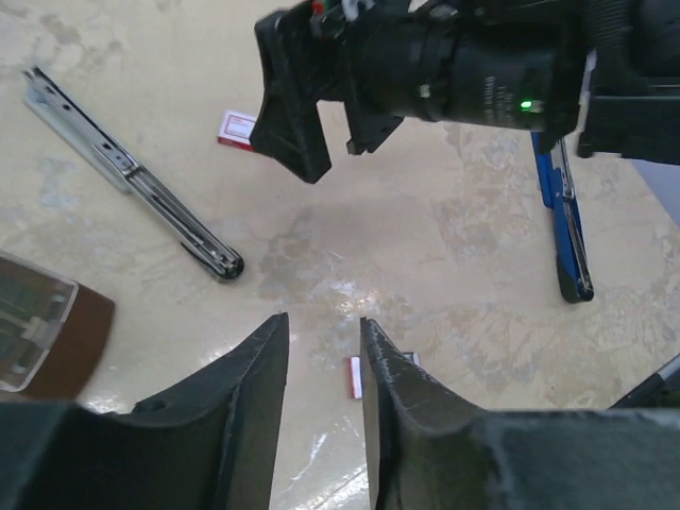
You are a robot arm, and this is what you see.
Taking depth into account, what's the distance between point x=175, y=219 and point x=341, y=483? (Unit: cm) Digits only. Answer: 27.7
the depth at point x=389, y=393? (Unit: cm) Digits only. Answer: 8.1
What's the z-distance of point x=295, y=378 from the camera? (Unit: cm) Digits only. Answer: 37.8
